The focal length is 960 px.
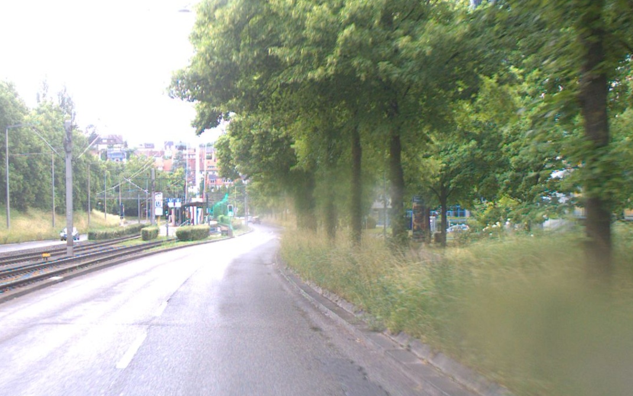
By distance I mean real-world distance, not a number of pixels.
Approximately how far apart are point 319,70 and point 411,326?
5.99 m

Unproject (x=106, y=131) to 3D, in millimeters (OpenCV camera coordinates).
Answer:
(-11261, -3383, 50895)

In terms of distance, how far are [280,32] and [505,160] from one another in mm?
38358

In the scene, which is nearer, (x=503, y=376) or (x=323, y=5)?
(x=503, y=376)

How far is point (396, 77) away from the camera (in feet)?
54.8

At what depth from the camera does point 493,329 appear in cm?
961

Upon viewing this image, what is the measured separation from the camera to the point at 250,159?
42.9 metres

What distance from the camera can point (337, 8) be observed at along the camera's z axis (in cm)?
1702

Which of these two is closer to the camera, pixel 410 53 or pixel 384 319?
pixel 384 319

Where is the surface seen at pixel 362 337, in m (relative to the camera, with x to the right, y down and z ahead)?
(0.67, 1.92, 13.95)

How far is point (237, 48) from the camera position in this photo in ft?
58.2

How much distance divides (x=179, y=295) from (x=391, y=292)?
889cm

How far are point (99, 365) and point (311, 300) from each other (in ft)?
36.2

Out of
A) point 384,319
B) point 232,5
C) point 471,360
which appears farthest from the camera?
point 232,5

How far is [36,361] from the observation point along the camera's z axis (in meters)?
10.9

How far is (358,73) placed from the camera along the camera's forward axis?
1665 cm

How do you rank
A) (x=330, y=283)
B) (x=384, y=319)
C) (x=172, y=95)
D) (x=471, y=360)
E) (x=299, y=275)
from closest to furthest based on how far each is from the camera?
(x=471, y=360), (x=384, y=319), (x=172, y=95), (x=330, y=283), (x=299, y=275)

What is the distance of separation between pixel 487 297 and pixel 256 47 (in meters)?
8.84

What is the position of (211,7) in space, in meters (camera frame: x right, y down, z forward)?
(-2.04, -3.54, 18.62)

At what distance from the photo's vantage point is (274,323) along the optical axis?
52.6ft

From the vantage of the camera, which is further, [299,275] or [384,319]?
[299,275]

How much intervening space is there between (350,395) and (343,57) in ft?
27.7

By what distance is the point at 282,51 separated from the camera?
62.2 ft
